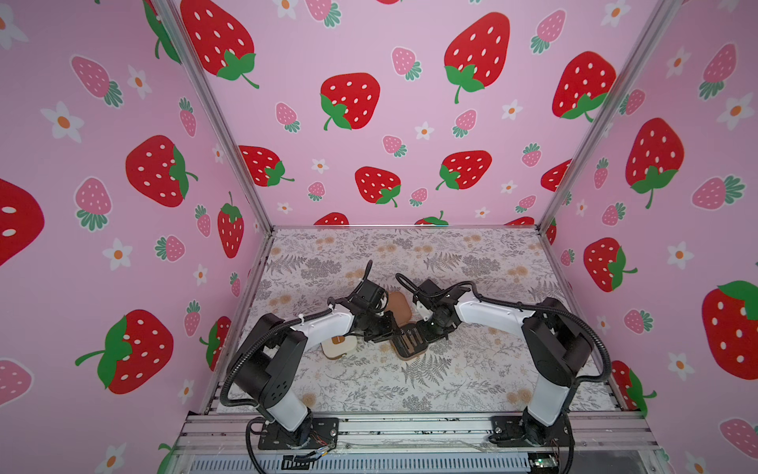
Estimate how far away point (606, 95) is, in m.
0.865
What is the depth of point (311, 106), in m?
0.893
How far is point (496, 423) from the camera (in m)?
0.761
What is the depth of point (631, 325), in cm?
81.1
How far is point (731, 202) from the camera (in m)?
0.567
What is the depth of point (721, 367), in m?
0.589
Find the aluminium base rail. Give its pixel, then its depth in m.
(203, 436), 0.760 m
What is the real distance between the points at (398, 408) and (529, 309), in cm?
47.5
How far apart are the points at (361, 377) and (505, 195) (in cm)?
86.0
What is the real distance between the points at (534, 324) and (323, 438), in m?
0.600
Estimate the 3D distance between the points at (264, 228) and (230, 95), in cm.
52.3
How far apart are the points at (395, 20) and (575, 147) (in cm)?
71.8
